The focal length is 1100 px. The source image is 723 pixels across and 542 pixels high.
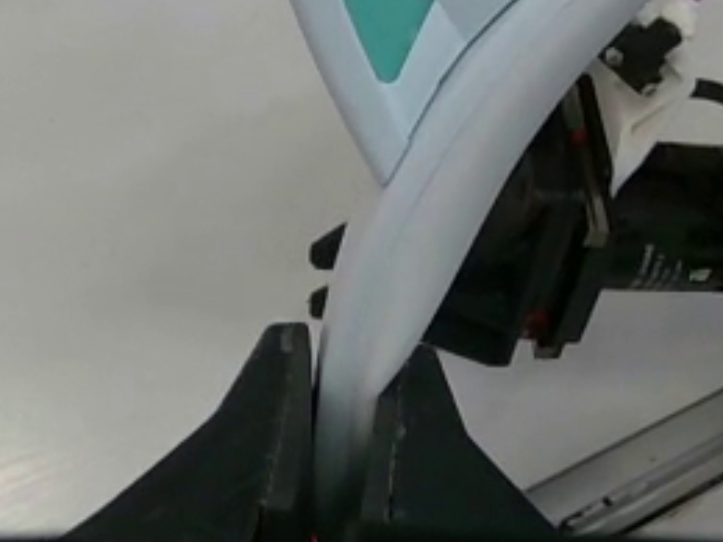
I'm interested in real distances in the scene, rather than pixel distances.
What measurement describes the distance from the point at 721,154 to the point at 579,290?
0.075 meters

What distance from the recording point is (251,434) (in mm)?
103

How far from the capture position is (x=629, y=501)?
0.556 m

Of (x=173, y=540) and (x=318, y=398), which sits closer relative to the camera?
(x=173, y=540)

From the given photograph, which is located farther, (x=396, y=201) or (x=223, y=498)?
(x=396, y=201)

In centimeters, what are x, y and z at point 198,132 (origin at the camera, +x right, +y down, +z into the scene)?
(-8.1, -6.9, 54.6)

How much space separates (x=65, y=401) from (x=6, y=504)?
50 millimetres

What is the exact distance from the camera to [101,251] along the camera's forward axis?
518 millimetres

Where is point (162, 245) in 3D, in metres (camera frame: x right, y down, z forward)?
(-0.095, -0.012, 0.527)

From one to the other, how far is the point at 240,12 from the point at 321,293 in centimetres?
16.2

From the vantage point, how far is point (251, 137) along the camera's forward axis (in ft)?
1.812

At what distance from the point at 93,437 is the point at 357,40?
1.363 feet

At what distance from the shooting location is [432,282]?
0.119 meters

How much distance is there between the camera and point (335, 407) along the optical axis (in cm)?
12.4

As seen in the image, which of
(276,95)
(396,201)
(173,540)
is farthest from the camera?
(276,95)

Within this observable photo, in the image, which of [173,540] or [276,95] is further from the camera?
[276,95]

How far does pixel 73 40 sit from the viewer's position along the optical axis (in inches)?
21.33

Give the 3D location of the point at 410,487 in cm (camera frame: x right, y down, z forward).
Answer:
(0.4, 1.8, 9.1)

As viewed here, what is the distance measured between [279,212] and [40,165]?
0.381 ft

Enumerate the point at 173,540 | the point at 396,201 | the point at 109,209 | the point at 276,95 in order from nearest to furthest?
the point at 173,540 → the point at 396,201 → the point at 109,209 → the point at 276,95

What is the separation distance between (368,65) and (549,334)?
307mm

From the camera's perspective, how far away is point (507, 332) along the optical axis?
0.406 m

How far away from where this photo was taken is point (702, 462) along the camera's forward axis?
57.3 cm
